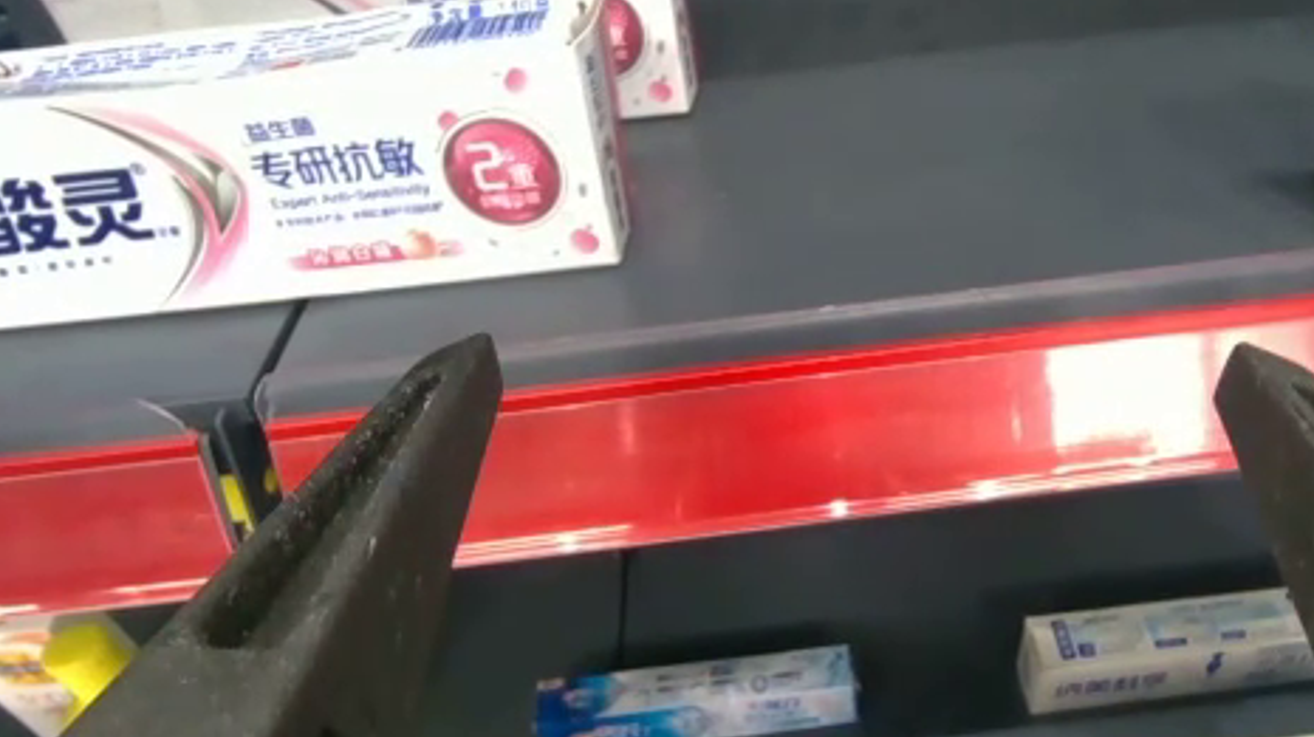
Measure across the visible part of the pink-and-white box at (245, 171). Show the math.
Physical size ~ 6.9 cm
Opposite edges: (230, 28), (259, 300)
Apparent size = sqrt((259 - 230)**2 + (300 - 28)**2) = 274 px
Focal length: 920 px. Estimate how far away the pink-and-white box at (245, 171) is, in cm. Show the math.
Depth = focal length * physical size / apparent size = 920 * 6.9 / 274 = 23.2 cm
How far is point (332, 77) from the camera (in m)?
0.209
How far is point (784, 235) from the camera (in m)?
0.248
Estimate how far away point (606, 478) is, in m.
0.218
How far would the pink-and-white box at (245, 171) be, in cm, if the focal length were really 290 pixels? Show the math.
Depth = focal length * physical size / apparent size = 290 * 6.9 / 274 = 7.3 cm
